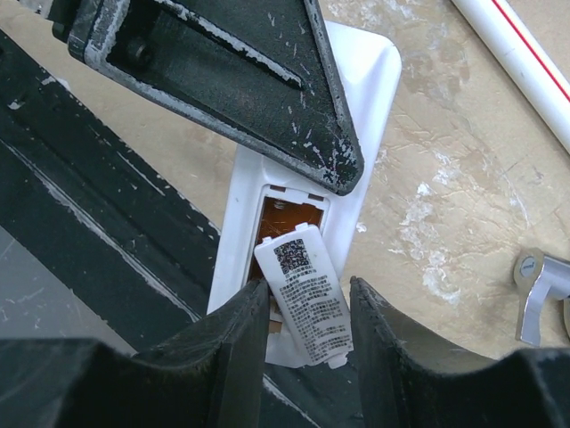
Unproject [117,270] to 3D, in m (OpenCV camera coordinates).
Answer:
(-0.125, 0.042, 0.298)

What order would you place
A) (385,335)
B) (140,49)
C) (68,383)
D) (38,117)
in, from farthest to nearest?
(38,117) > (140,49) > (385,335) > (68,383)

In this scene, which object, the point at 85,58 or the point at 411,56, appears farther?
the point at 411,56

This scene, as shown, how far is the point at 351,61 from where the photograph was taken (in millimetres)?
120

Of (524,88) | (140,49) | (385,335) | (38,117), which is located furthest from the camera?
(38,117)

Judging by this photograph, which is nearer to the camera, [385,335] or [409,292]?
[385,335]

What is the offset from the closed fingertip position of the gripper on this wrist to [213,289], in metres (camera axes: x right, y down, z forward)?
(-0.037, 0.001, 0.002)

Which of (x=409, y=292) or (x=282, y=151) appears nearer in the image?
(x=282, y=151)

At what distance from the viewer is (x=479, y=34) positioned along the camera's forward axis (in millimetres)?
263

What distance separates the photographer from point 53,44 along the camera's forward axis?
0.977 ft

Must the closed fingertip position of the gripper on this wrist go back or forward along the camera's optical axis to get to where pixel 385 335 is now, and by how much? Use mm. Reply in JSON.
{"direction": "back", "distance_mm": 62}

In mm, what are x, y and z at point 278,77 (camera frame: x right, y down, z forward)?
(-2, -39, 112)

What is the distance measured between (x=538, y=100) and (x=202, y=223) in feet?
0.837

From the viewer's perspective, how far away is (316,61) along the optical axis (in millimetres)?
111

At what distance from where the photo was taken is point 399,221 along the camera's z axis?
0.281 m

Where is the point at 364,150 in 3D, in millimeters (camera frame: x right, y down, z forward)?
(26, -21, 127)

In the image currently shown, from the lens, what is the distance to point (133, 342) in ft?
0.976

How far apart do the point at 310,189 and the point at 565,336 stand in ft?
0.873

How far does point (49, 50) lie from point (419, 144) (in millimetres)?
282

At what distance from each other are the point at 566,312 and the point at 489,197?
9.9 cm

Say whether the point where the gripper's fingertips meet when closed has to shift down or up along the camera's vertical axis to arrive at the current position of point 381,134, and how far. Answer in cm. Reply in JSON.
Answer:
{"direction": "up", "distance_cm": 5.5}

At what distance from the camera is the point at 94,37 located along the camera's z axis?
9.9 centimetres

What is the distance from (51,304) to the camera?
302mm

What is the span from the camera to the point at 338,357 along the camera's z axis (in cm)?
14.9

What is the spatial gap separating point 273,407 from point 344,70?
0.256 meters

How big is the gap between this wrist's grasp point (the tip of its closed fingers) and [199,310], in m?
0.170

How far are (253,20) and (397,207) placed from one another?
0.663 ft
